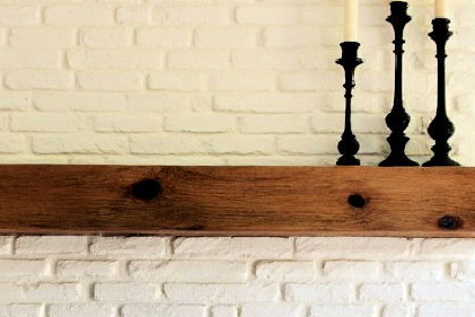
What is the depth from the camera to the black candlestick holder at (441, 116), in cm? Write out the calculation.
Edges: (441, 16), (440, 166)
Physical size across the line of sight ≈ 36.9 cm
Size in pixels = sqrt((441 - 440)^2 + (166 - 16)^2) = 150 px
Focal length ≈ 1040 px
Depth = focal length * physical size / size in pixels = 1040 * 36.9 / 150 = 255.8 cm
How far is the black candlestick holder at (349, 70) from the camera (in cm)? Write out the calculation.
Edges: (349, 40), (349, 166)
Physical size across the line of sight ≈ 30.9 cm
Size in pixels = 166 - 40 = 126 px
Depth = focal length * physical size / size in pixels = 1040 * 30.9 / 126 = 255.0 cm
